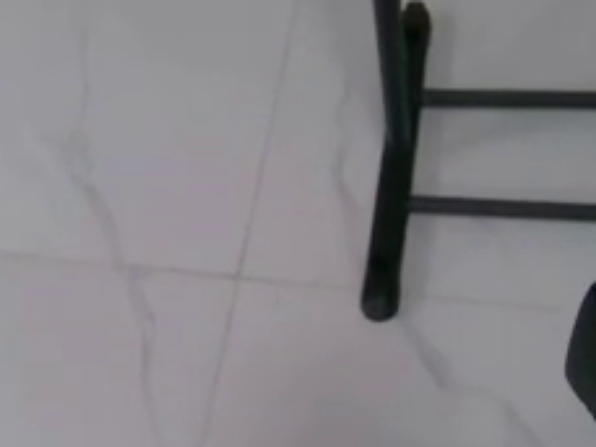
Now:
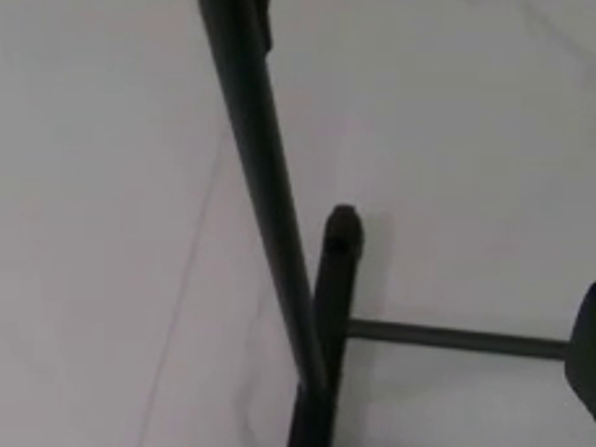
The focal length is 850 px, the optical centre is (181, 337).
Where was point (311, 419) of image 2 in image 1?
[396, 167]
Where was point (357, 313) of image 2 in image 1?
[430, 84]
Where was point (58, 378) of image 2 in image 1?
[181, 160]
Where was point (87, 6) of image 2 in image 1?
out of view
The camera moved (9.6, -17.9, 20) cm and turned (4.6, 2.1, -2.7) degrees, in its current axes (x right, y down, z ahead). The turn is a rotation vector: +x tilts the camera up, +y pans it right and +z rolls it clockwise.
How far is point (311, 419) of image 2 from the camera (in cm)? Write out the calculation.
Same point in image 1: (396, 167)
Lens distortion: small
Without the rotation = (396, 167) rotated by (-4.6, -2.1, 2.7) degrees = (367, 247)
Shift in y = 247 − 419 = -172 px
Pixels from centre = 247 − 337 = -90 px
Depth = (focal length × move down − pixels from centre × move ahead) / shift = (850 × (-17.9) − (-90) × 20) / (-172) = (-15215 − (-1800)) / (-172) = -13415 / (-172) = 78.0 cm
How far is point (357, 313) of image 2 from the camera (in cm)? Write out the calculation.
Same point in image 1: (430, 84)
Lens distortion: small
Without the rotation = (430, 84) rotated by (-4.6, -2.1, 2.7) degrees = (402, 170)
Shift in y = 170 − 313 = -143 px
Pixels from centre = 170 − 337 = -167 px
Depth = (focal length × move down − pixels from centre × move ahead) / shift = (850 × (-17.9) − (-167) × 20) / (-143) = (-15215 − (-3340)) / (-143) = -11875 / (-143) = 83.0 cm
